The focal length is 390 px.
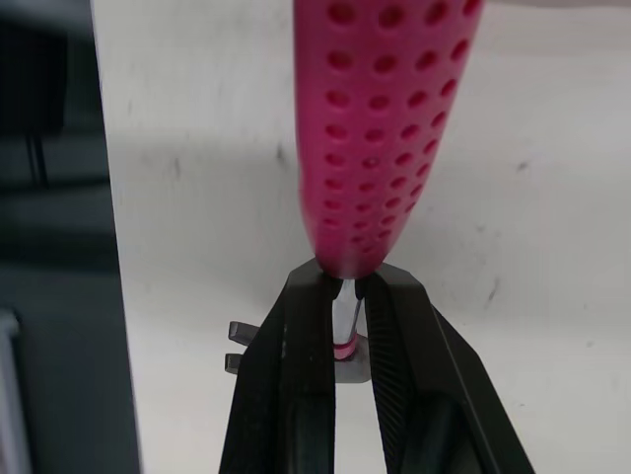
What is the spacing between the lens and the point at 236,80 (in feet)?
0.445

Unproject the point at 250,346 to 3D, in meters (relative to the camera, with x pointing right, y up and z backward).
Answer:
(-0.011, -0.018, -0.067)

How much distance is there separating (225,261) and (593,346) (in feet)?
0.471

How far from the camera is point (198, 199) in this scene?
0.150 metres

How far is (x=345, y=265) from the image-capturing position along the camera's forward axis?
0.259 ft

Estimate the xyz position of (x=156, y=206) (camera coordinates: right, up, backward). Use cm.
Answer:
(-6.4, 1.3, -15.4)

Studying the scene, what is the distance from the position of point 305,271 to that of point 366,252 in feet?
0.053

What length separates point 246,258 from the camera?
0.153m

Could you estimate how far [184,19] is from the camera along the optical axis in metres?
0.133

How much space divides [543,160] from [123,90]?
15.1cm

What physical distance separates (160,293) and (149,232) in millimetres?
27

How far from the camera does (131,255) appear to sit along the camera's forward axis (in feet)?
0.533

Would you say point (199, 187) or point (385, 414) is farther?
point (199, 187)

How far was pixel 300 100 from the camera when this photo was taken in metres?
0.054

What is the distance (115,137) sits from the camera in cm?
14.9

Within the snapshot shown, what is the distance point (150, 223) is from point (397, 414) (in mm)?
128

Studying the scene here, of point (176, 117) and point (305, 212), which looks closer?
point (305, 212)

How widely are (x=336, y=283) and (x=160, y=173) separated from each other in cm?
9.7

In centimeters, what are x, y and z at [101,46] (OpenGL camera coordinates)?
(-7.9, 7.1, -14.1)

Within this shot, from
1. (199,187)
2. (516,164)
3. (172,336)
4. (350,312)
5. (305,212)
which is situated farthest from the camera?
(172,336)

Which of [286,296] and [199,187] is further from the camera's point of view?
[199,187]

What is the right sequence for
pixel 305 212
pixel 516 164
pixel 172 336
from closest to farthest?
pixel 305 212 < pixel 516 164 < pixel 172 336

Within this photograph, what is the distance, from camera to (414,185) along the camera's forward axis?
6.1cm
